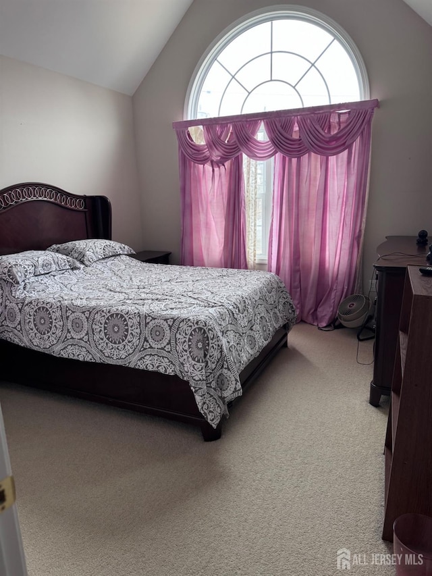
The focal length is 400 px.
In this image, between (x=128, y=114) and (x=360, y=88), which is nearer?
(x=360, y=88)

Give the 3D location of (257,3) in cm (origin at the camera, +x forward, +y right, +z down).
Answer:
(382, 40, -271)

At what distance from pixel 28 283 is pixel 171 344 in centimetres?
131

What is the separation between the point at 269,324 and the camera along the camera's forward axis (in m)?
2.90

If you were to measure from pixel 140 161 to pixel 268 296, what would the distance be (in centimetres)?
257

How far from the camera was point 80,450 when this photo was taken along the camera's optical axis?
6.87 feet

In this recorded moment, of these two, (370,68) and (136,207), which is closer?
(370,68)

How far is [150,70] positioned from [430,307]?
4.18 meters

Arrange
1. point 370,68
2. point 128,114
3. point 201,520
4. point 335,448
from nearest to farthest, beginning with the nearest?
point 201,520, point 335,448, point 370,68, point 128,114

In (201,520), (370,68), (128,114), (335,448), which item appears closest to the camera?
(201,520)

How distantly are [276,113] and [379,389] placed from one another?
2.65 m

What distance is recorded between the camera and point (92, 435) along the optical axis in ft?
7.28

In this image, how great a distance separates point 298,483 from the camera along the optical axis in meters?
1.81

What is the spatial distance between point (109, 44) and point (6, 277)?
2443mm

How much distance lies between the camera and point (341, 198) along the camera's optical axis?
3.76 m

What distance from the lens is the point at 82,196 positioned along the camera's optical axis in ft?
12.7

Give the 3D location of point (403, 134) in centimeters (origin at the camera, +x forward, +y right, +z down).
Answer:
(350, 164, -134)

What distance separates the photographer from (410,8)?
331cm

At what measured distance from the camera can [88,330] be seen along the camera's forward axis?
2391mm

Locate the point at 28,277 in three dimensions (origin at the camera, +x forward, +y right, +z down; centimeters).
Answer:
(286, -133, -8)

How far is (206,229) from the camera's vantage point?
4.35 m

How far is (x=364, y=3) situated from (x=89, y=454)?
4.08 metres

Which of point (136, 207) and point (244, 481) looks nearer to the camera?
point (244, 481)
